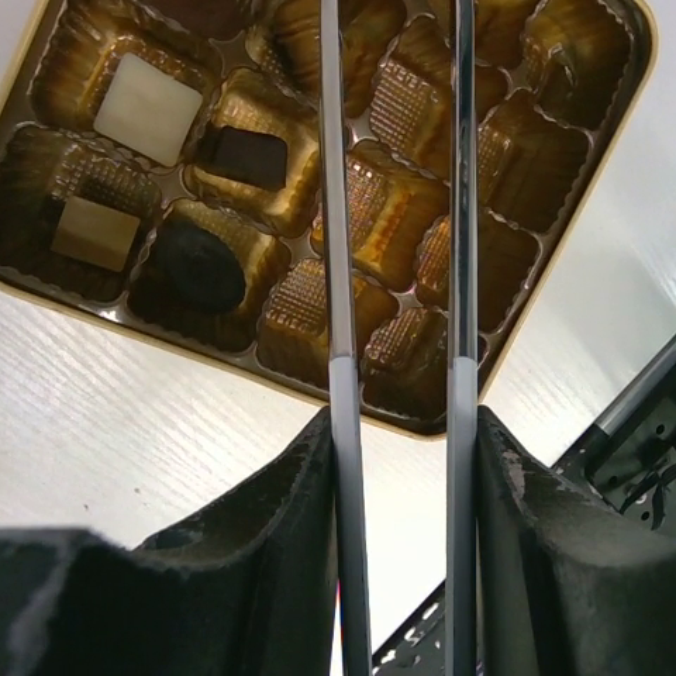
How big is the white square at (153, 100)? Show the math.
Physical span ≈ 2.7 cm
Edges: (129, 148), (167, 74)
Apparent span = sqrt((167 - 129)^2 + (148 - 74)^2) = 83 px
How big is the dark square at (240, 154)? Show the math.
Physical span ≈ 2.8 cm
Edges: (202, 143), (286, 167)
Apparent span = sqrt((286 - 202)^2 + (167 - 143)^2) = 87 px
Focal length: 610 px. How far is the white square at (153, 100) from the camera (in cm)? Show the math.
Distance from the camera = focal length * physical span / apparent span = 610 * 2.7 / 83 = 19.8 cm
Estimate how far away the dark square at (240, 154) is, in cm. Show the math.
Distance from the camera = focal length * physical span / apparent span = 610 * 2.8 / 87 = 19.6 cm
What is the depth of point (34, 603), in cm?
3.3
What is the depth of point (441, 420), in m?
0.243
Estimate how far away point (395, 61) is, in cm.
22.2
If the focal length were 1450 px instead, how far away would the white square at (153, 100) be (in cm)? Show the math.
Distance from the camera = focal length * physical span / apparent span = 1450 * 2.7 / 83 = 47.2 cm
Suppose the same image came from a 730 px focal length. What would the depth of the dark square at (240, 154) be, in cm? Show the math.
Distance from the camera = focal length * physical span / apparent span = 730 * 2.8 / 87 = 23.5 cm
